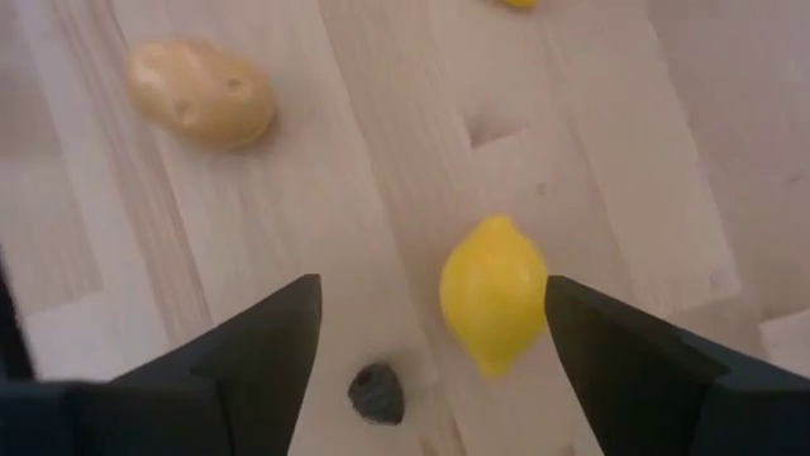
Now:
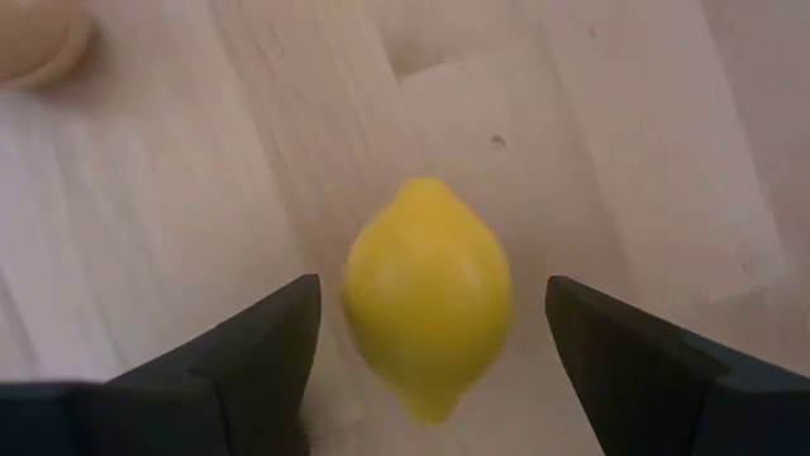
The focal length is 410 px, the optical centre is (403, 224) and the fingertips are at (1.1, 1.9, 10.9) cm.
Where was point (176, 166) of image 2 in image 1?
[319, 197]
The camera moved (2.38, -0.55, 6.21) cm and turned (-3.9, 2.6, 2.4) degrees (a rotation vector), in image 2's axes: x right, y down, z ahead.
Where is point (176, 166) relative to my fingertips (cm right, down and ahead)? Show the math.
Same point in image 1: (319, 197)
Lens distortion: small
With the camera's turn undone = (319, 197) rotated by (3.9, -2.6, -2.4) degrees = (297, 172)
Disparity in x = 297 - 176 = 121 px
Pixels from centre = 297 - 403 = -106 px
Depth = (focal length × move right - pixels from centre × move ahead) / disparity = (410 × 2.38 - (-106) × 6.21) / 121 = (975.8 - (-658.26)) / 121 = 1634.06 / 121 = 13.5 cm
Right of the camera = (x - centre x) × depth / focal length = (176 - 403) × 13.5 / 410 = -7.5 cm
Down from the camera = (y - centre y) × depth / focal length = (166 - 224) × 13.5 / 410 = -1.9 cm
Offset = (right, down, depth) - fingertips = (-7.5, -1.9, 13.5) - (1.1, 1.9, 10.9) = (-8.6, -3.8, 2.6) cm
Would the fingertips close on that exact spot? no
